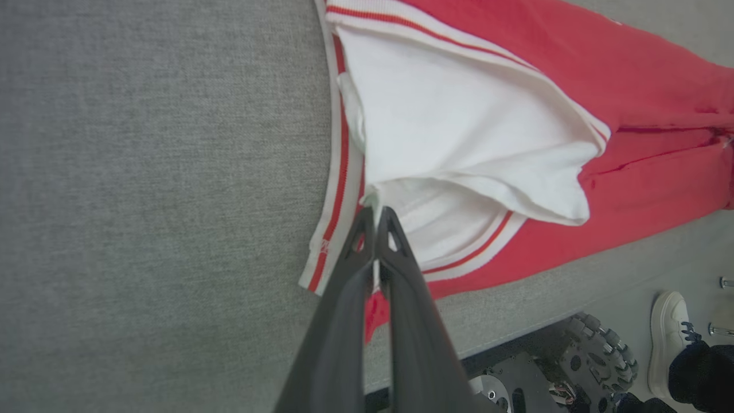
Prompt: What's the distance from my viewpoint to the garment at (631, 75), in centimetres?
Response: I'd say 19.1 centimetres.

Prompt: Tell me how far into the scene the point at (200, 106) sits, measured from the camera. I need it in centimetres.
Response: Its depth is about 11.4 centimetres.

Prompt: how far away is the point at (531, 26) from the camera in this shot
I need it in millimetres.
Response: 159 millimetres.

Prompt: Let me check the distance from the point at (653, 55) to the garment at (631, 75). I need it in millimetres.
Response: About 35 millimetres apart.

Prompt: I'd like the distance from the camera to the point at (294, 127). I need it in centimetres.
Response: Its depth is about 12.6 centimetres.

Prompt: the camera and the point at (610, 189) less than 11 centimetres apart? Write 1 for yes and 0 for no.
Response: 0

